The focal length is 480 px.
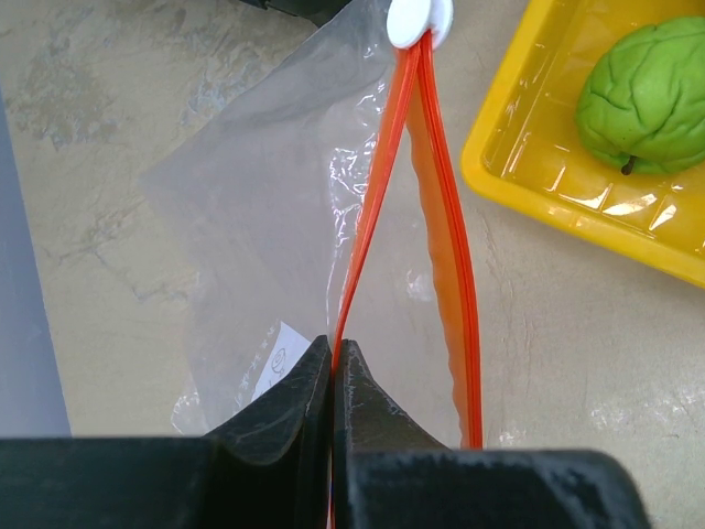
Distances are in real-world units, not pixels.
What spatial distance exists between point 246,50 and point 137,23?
4.32 inches

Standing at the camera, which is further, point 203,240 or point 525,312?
point 203,240

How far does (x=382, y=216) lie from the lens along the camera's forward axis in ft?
1.047

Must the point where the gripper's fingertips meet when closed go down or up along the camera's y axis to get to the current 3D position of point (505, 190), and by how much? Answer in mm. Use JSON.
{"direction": "up", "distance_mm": 62}

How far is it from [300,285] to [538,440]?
0.188 metres

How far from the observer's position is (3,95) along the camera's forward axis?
44.4cm

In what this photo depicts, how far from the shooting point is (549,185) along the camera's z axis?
28.0cm

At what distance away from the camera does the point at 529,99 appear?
26.6cm

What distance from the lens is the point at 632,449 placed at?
0.886 ft

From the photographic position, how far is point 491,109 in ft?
0.767

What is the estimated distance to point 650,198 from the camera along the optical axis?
10.30 inches

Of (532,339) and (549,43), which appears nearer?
(549,43)

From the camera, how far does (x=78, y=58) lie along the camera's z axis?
0.412m

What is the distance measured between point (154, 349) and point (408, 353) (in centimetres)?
21.1

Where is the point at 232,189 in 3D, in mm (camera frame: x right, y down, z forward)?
(-90, -57, 361)

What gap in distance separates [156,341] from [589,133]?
0.341 m

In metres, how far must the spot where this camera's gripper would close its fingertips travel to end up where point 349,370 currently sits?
0.038

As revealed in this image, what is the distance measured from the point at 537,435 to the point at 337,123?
241 mm

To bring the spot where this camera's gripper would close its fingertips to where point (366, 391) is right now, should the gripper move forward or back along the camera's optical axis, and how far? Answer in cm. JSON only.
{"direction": "back", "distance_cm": 5.1}

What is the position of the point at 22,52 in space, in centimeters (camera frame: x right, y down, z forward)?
(-30.0, -19.3, 43.4)

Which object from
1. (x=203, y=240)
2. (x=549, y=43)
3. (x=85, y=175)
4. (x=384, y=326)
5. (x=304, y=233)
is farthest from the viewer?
(x=85, y=175)

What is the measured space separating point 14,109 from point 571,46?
469 millimetres

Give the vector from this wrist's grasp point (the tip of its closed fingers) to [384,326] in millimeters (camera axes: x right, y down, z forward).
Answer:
(26, 17, 173)

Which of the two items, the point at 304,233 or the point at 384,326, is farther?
the point at 304,233

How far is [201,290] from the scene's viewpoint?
37.1 centimetres

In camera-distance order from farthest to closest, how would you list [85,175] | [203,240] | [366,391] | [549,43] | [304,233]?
[85,175], [203,240], [304,233], [549,43], [366,391]

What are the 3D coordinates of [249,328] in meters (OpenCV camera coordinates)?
(-0.077, 0.049, 0.359)
